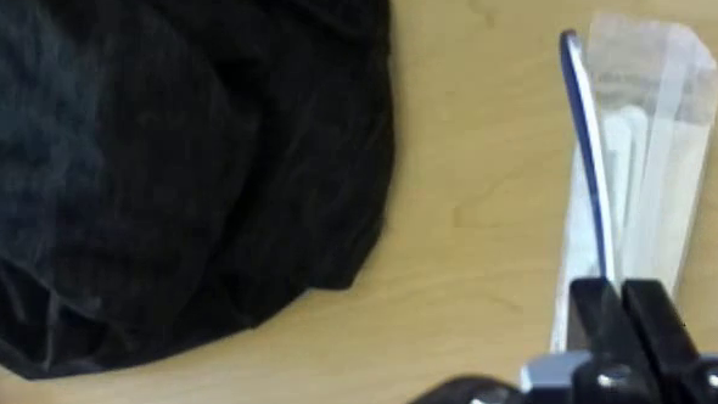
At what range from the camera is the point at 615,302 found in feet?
0.506

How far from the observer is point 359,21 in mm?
363

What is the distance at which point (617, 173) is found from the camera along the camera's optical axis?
0.362 m

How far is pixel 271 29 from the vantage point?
353 millimetres

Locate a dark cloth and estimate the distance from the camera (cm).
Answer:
(117, 128), 33.0 cm

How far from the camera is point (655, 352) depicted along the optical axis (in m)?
0.137

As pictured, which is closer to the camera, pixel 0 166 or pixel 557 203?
pixel 0 166

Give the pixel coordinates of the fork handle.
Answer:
(587, 134)

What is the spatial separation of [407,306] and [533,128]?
0.102 meters

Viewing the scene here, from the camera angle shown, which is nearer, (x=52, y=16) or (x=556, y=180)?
(x=52, y=16)

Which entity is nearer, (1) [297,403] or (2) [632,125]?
(2) [632,125]

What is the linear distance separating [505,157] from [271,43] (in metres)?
0.108

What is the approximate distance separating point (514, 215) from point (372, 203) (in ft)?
0.202

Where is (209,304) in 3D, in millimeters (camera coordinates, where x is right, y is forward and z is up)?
(-65, 400, -46)

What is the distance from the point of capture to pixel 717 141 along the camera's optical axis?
35.3 cm

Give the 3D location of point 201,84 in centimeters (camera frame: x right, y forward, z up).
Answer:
(-5.6, 33.4, 4.2)

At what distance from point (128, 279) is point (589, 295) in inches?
9.37

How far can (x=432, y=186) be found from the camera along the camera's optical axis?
1.288 ft

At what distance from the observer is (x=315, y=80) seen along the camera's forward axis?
1.198 ft
